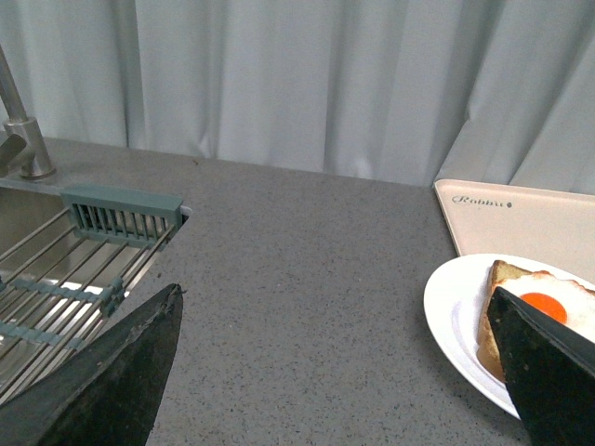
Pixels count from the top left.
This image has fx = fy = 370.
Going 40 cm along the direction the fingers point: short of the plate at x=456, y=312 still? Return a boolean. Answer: false
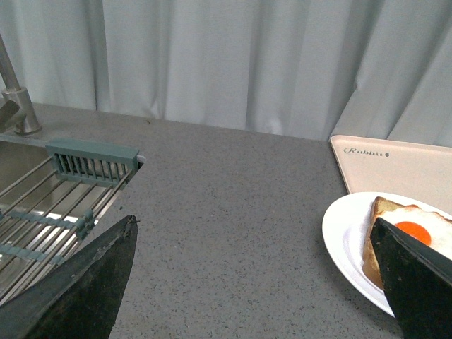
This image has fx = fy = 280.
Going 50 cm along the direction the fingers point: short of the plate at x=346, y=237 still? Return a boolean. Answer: false
